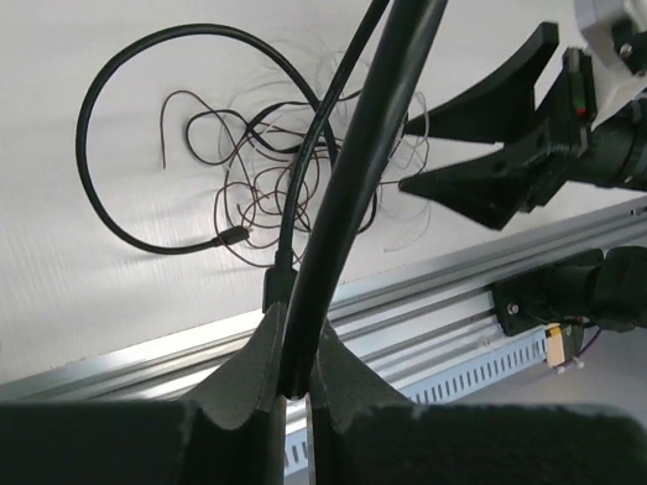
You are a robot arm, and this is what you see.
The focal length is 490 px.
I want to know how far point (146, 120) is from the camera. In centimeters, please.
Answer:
42.8 centimeters
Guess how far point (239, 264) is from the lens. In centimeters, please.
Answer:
46.0 centimeters
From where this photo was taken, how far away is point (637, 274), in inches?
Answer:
20.1 inches
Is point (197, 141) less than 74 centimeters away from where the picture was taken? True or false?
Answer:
true
